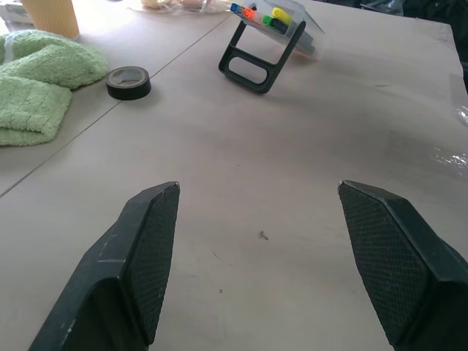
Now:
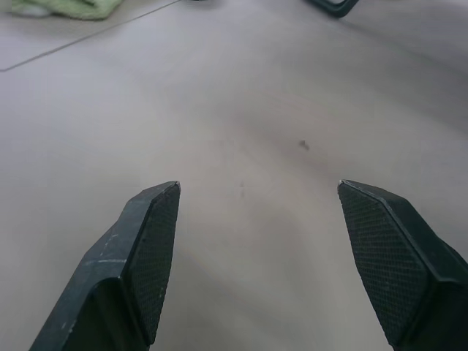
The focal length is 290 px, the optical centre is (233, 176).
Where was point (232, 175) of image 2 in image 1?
[208, 281]
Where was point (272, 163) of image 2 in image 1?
[238, 259]
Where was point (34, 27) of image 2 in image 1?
out of view
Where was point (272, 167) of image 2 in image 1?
[239, 264]
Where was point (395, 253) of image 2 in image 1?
on the gripper
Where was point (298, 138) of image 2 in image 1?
[254, 228]
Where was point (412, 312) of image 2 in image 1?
on the gripper
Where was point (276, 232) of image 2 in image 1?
[256, 328]
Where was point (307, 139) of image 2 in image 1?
[261, 227]
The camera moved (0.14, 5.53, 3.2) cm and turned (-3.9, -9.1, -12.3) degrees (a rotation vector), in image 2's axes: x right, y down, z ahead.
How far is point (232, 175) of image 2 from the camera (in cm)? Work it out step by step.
In image 1: (208, 281)
Lens distortion: small
Corrected for the turn = (208, 281) rotated by (3.9, 9.1, 12.3) degrees = (235, 256)
Shift in y = 256 - 175 = 81 px
Pixels from centre = 256 - 176 = 80 px
Depth = (focal length · move down - pixels from centre · move ahead) / shift = (290 · 5.53 - 80 · 3.2) / 81 = (1603.7 - 256) / 81 = 1347.7 / 81 = 16.6 cm
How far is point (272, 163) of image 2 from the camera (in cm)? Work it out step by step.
In image 1: (238, 259)
Lens distortion: small
Corrected for the turn = (238, 259) rotated by (3.9, 9.1, 12.3) degrees = (268, 243)
Shift in y = 243 - 163 = 80 px
Pixels from centre = 243 - 176 = 67 px
Depth = (focal length · move down - pixels from centre · move ahead) / shift = (290 · 5.53 - 67 · 3.2) / 80 = (1603.7 - 214.4) / 80 = 1389.3 / 80 = 17.4 cm
